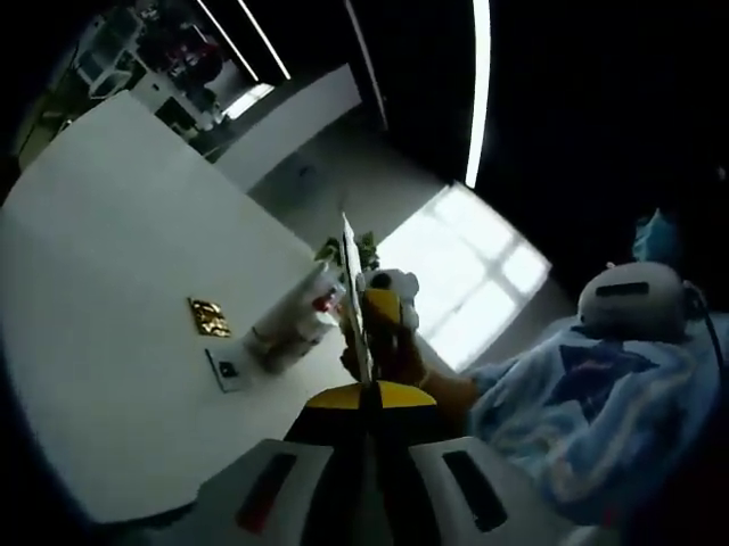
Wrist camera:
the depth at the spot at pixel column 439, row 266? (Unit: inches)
approx. 105.4 in

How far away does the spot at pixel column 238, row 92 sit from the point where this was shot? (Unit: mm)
approx. 3339 mm

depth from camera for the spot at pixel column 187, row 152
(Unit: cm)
approx. 66.0 cm

